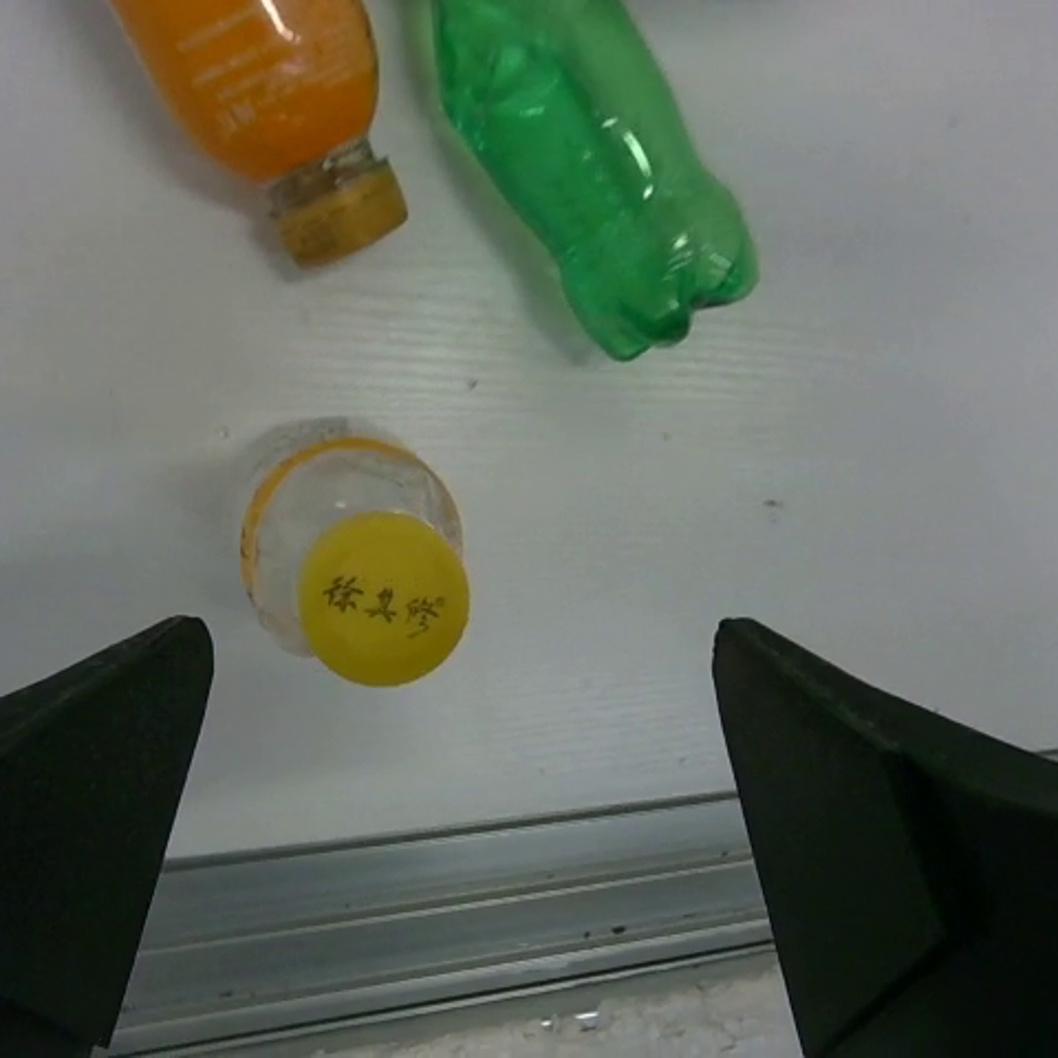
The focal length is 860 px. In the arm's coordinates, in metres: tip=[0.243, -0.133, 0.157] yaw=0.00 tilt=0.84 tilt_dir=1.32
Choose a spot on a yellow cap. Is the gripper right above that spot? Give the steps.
Yellow cap: pixel (360, 578)
Going straight down, the gripper lands at: (446, 625)
Offset right in the image: about -0.015 m
Offset up in the image: about 0.009 m
Image right, in the arm's axes = (cos(yaw), sin(yaw)) = (cos(0.00), sin(0.00)) = (1.000, 0.000)
Image up, in the arm's axes = (-sin(yaw), cos(yaw)) = (0.000, 1.000)
Move = offset right * image right + offset up * image up = -0.015 * (1.000, 0.000) + 0.009 * (0.000, 1.000) = (-0.015, 0.009) m
New position = tip + move = (0.243, -0.133) + (-0.015, 0.009) = (0.228, -0.124) m
Length of the move = sqrt((-0.015)^2 + 0.009^2) = 0.017 m
Lined up (within 0.02 m)? 0.017 < 0.02, so yes
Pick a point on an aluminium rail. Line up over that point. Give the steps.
Aluminium rail: pixel (444, 907)
Going straight down, the gripper lands at: (446, 625)
Offset right in the image: about 0.031 m
Offset up in the image: about -0.135 m
Image right, in the arm's axes = (cos(yaw), sin(yaw)) = (cos(0.00), sin(0.00)) = (1.000, 0.000)
Image up, in the arm's axes = (-sin(yaw), cos(yaw)) = (0.000, 1.000)
Move = offset right * image right + offset up * image up = 0.031 * (1.000, 0.000) + (-0.135) * (0.000, 1.000) = (0.031, -0.135) m
New position = tip + move = (0.243, -0.133) + (0.031, -0.135) = (0.274, -0.268) m
Length of the move = sqrt(0.031^2 + (-0.135)^2) = 0.139 m
Already lined up (within 0.02 m)? 0.139 >= 0.02, so no
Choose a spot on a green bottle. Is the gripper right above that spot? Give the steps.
Green bottle: pixel (594, 168)
Going straight down, the gripper lands at: (446, 625)
Offset right in the image: about 0.069 m
Offset up in the image: about 0.121 m
Image right, in the arm's axes = (cos(yaw), sin(yaw)) = (cos(0.00), sin(0.00)) = (1.000, 0.000)
Image up, in the arm's axes = (-sin(yaw), cos(yaw)) = (0.000, 1.000)
Move = offset right * image right + offset up * image up = 0.069 * (1.000, 0.000) + 0.121 * (0.000, 1.000) = (0.069, 0.121) m
New position = tip + move = (0.243, -0.133) + (0.069, 0.121) = (0.312, -0.012) m
Length of the move = sqrt(0.069^2 + 0.121^2) = 0.139 m
Lined up (within 0.02 m)? 0.139 >= 0.02, so no
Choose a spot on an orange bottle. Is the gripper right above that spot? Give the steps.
Orange bottle: pixel (258, 76)
Going straight down, the gripper lands at: (446, 625)
Offset right in the image: about -0.030 m
Offset up in the image: about 0.131 m
Image right, in the arm's axes = (cos(yaw), sin(yaw)) = (cos(0.00), sin(0.00)) = (1.000, 0.000)
Image up, in the arm's axes = (-sin(yaw), cos(yaw)) = (0.000, 1.000)
Move = offset right * image right + offset up * image up = -0.030 * (1.000, 0.000) + 0.131 * (0.000, 1.000) = (-0.030, 0.131) m
New position = tip + move = (0.243, -0.133) + (-0.030, 0.131) = (0.213, -0.002) m
Length of the move = sqrt((-0.030)^2 + 0.131^2) = 0.134 m
Lined up (within 0.02 m)? 0.134 >= 0.02, so no
